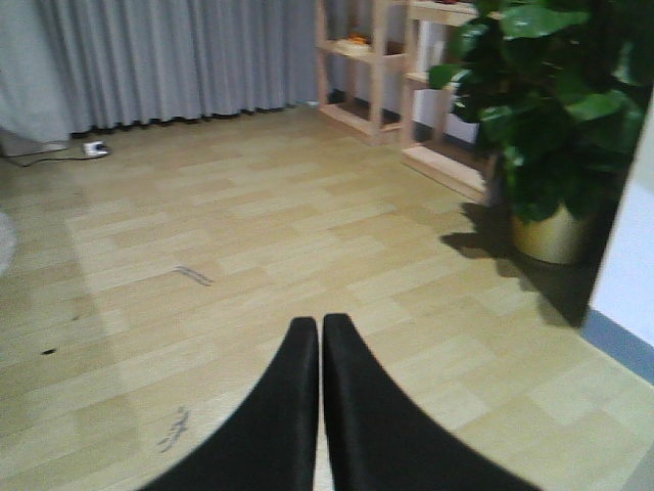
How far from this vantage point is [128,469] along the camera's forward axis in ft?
3.618

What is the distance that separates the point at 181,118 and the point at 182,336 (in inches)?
86.47

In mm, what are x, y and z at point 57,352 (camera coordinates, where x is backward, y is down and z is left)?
(-1420, 357, 722)

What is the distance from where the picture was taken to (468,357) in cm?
142.7

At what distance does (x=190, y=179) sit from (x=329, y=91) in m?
1.481

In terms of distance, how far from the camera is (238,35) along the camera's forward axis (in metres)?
3.208

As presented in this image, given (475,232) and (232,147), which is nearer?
(475,232)

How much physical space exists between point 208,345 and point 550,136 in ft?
3.840

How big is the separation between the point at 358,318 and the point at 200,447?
1530mm

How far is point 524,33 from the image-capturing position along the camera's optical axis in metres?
1.283

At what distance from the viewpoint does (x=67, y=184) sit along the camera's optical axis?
241.8 cm

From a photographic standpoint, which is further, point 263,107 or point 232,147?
point 263,107

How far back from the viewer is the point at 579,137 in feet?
5.029

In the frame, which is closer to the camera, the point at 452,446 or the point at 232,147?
the point at 452,446

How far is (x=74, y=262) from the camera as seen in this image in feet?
5.993

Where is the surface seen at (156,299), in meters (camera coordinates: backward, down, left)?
(-1.639, 0.242, 0.518)

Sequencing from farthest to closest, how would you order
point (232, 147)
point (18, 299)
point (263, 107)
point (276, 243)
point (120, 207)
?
point (263, 107), point (232, 147), point (120, 207), point (276, 243), point (18, 299)

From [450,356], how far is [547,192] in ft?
2.063

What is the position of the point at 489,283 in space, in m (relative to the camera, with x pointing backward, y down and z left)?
(-1.746, 0.205, -0.592)

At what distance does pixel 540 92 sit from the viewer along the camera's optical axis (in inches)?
61.46

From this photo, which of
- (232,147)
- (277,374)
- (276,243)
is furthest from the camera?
(232,147)

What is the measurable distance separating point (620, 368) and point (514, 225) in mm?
672

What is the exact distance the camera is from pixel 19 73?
101.48 inches
